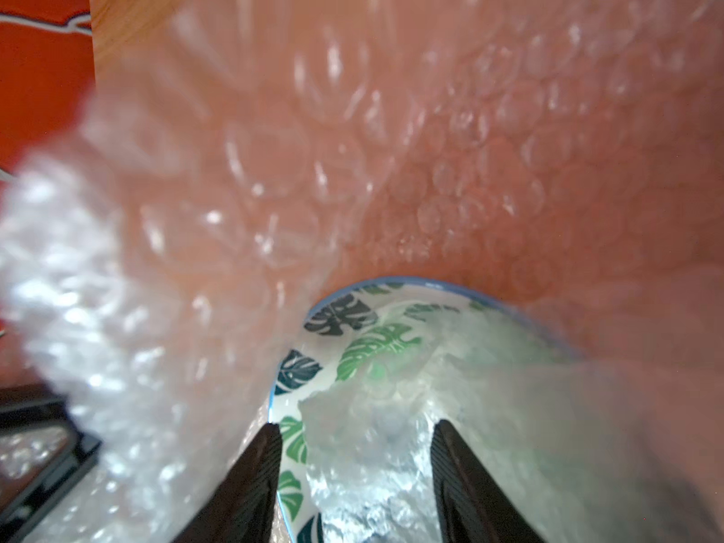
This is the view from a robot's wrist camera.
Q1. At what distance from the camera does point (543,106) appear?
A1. ~10.1 centimetres.

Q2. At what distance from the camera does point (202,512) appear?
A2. ~6.3 centimetres.

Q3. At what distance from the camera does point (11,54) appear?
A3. ~33.9 centimetres.

